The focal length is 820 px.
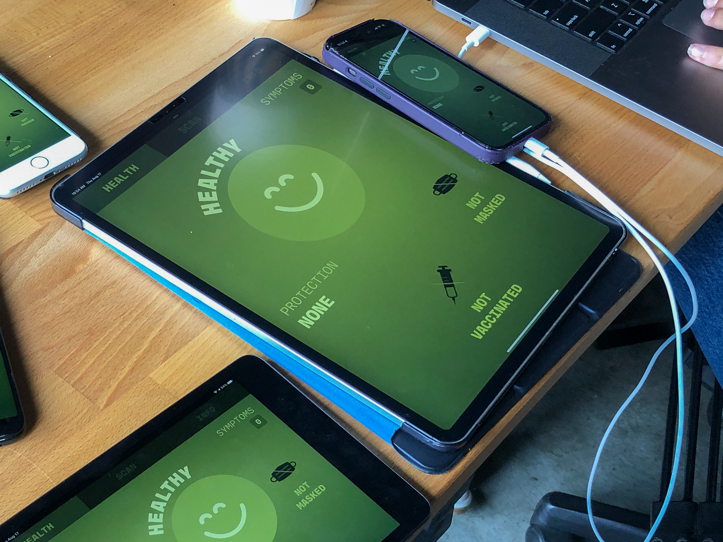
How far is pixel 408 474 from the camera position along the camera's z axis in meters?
0.51

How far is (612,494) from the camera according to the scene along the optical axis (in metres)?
1.42

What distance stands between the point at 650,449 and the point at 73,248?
1.20m

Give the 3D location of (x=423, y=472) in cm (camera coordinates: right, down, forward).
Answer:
(4, 12, 51)

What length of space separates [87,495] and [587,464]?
1.15 meters

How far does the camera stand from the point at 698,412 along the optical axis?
0.95 metres

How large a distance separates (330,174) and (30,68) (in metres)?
0.29

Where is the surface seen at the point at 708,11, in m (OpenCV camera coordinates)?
(0.33, -0.25, 0.78)

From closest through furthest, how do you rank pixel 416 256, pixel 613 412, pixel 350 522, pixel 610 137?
pixel 350 522 < pixel 416 256 < pixel 610 137 < pixel 613 412

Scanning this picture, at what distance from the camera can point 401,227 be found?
1.91 ft

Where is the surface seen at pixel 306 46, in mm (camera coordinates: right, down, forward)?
(-49, -201, 732)

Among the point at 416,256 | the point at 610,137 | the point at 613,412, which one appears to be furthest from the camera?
the point at 613,412

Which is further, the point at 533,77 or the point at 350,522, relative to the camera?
the point at 533,77

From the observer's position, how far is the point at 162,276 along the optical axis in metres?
0.56

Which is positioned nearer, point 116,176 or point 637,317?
point 116,176

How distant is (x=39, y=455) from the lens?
499 millimetres

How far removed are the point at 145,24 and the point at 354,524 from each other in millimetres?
491

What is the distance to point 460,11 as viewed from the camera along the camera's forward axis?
76cm

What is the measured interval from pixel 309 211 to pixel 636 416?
44.5 inches

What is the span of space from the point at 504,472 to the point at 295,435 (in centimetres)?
100

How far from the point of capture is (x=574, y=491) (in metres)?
1.42

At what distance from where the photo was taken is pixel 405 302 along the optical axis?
0.54 metres

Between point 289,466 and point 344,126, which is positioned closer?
point 289,466
